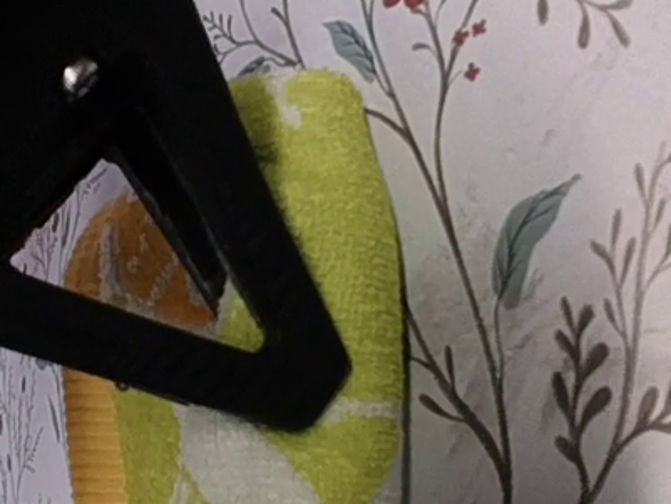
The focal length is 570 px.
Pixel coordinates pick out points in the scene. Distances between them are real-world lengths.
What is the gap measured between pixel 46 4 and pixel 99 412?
0.401 ft

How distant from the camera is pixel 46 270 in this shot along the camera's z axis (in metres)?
0.277

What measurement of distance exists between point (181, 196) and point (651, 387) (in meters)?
0.088

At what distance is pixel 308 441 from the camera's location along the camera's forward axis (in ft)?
0.300

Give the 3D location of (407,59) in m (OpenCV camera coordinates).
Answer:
(0.017, -0.045, 0.128)

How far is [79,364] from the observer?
71 millimetres

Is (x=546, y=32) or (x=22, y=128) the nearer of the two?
(x=22, y=128)

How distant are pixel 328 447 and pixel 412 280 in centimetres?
4.2

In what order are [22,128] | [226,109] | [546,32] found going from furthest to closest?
[546,32] > [226,109] > [22,128]

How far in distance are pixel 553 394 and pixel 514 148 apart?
47mm

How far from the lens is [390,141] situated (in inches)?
5.05

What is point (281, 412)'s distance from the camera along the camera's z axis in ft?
0.289

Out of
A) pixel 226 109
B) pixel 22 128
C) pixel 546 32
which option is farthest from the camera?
pixel 546 32

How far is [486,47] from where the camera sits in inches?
4.46

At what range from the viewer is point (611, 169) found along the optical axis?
92 millimetres

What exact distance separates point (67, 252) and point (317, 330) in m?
0.208

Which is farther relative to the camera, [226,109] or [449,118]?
[449,118]

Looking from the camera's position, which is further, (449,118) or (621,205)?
(449,118)

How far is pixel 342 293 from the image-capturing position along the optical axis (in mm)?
102

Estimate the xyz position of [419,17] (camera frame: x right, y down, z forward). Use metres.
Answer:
(0.021, -0.055, 0.127)

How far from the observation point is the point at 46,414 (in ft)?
0.838

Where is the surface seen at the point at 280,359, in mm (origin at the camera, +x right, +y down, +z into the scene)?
(-9, 17, 88)

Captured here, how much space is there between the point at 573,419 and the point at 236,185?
6.8cm
